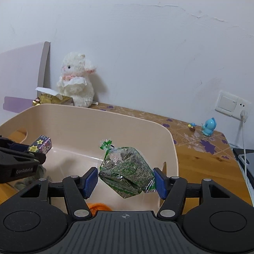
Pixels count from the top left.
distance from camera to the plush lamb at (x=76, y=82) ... 48.8 centimeters
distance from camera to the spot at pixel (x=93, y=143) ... 30.9 centimeters
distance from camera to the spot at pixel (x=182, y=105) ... 55.4 centimeters
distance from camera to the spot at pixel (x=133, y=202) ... 23.2 centimeters
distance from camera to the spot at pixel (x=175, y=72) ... 50.5 centimeters
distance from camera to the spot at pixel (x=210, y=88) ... 49.1 centimeters
